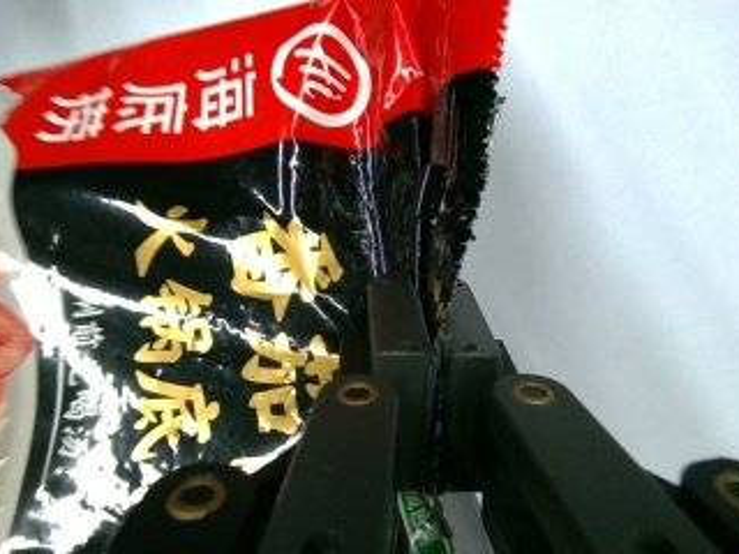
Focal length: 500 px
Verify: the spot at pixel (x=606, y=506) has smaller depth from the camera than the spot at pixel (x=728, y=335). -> Yes
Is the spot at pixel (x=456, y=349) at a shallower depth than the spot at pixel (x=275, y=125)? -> Yes
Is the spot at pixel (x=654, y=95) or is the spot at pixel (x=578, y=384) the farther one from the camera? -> The spot at pixel (x=654, y=95) sits farther back.
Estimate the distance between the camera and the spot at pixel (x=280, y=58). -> The depth is 12.8 centimetres.
